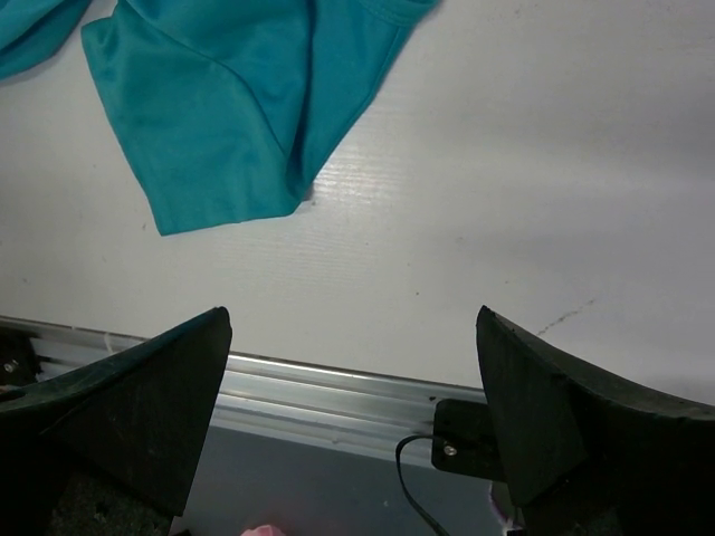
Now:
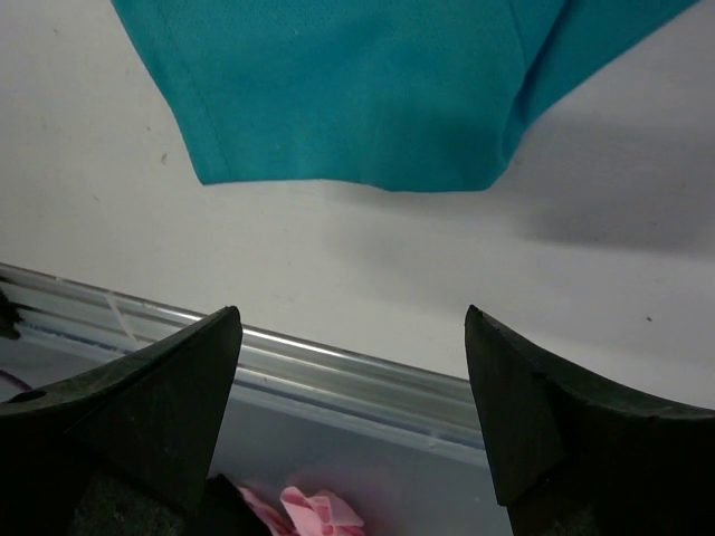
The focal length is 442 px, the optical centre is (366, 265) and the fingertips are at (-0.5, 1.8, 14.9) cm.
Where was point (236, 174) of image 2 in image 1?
[179, 227]
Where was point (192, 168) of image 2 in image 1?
[155, 225]
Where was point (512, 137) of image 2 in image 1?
[295, 185]
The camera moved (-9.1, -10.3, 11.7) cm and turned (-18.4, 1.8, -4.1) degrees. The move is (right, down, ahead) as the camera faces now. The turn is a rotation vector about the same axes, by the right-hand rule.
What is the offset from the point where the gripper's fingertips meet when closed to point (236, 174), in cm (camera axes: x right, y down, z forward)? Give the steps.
In image 1: (179, 227)
Lens distortion: small
With the camera's turn undone = (179, 227) rotated by (18.4, -1.8, 4.1) degrees = (153, 57)
Disparity in y = 57 − 174 = -117 px
Pixels from centre = 57 − 265 = -208 px
Depth = (focal length × move down − pixels from centre × move ahead) / disparity = (442 × (-10.3) − (-208) × 11.7) / (-117) = (-4552.6 − (-2433.6)) / (-117) = -2119 / (-117) = 18.1 cm
Right of the camera = (x − centre x) × depth / focal length = (236 − 366) × 18.1 / 442 = -5.3 cm
Down from the camera = (y − centre y) × depth / focal length = (174 − 265) × 18.1 / 442 = -3.7 cm
From the fingertips = (right, down, depth) − fingertips = (-5.3, -3.7, 18.1) − (-0.5, 1.8, 14.9) = (-4.8, -5.5, 3.2) cm
Between the fingers? no
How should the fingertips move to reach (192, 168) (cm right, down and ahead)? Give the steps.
In image 1: (155, 225)
Lens distortion: small
With the camera's turn undone = (155, 225) rotated by (18.4, -1.8, 4.1) degrees = (126, 52)
Disparity in y = 52 − 168 = -116 px
Pixels from centre = 52 − 265 = -213 px
Depth = (focal length × move down − pixels from centre × move ahead) / disparity = (442 × (-10.3) − (-213) × 11.7) / (-116) = (-4552.6 − (-2492.1)) / (-116) = -2060.5 / (-116) = 17.8 cm
Right of the camera = (x − centre x) × depth / focal length = (192 − 366) × 17.8 / 442 = -7.0 cm
Down from the camera = (y − centre y) × depth / focal length = (168 − 265) × 17.8 / 442 = -3.9 cm
From the fingertips = (right, down, depth) − fingertips = (-7.0, -3.9, 17.8) − (-0.5, 1.8, 14.9) = (-6.5, -5.7, 2.9) cm
Between the fingers? no
